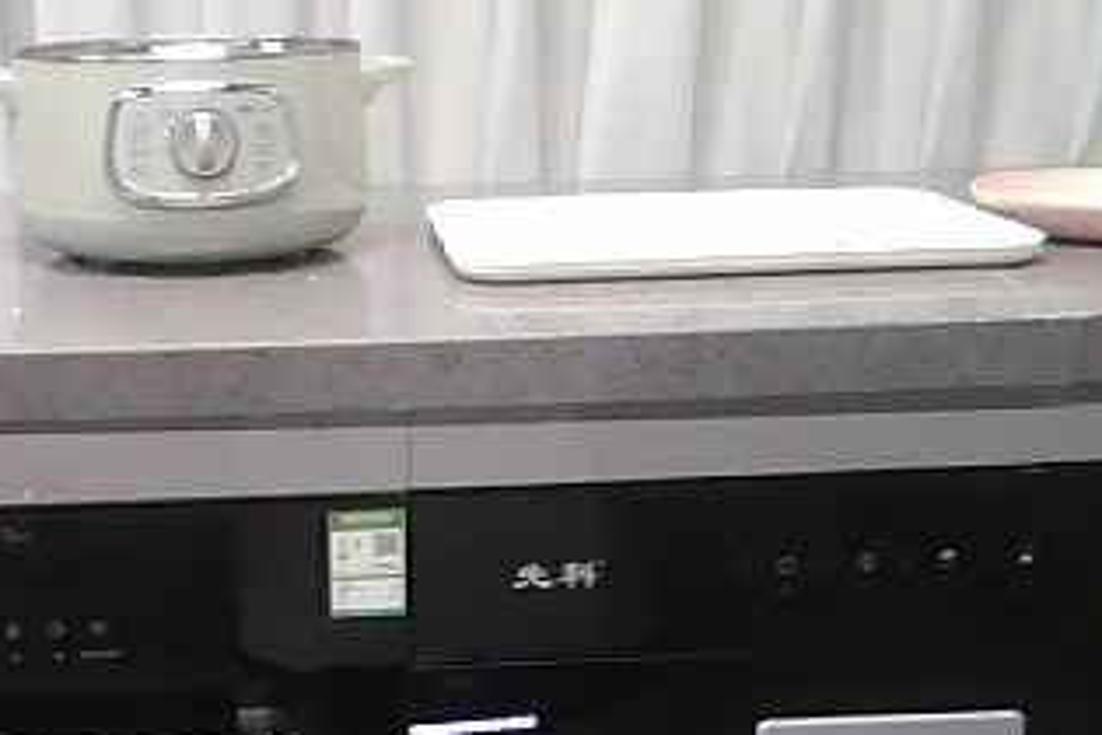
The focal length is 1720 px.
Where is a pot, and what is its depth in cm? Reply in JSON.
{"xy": [162, 148], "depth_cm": 108.3}
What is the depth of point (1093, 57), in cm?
152.5
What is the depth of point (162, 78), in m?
1.073
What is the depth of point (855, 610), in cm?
100.2
